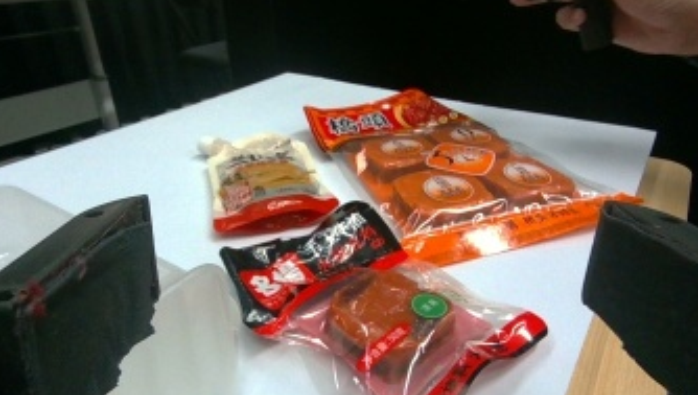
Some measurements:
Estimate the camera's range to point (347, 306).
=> About 9 inches from the camera.
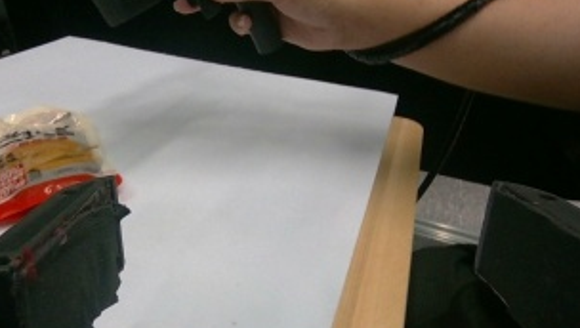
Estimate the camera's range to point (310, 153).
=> About 15 inches from the camera.
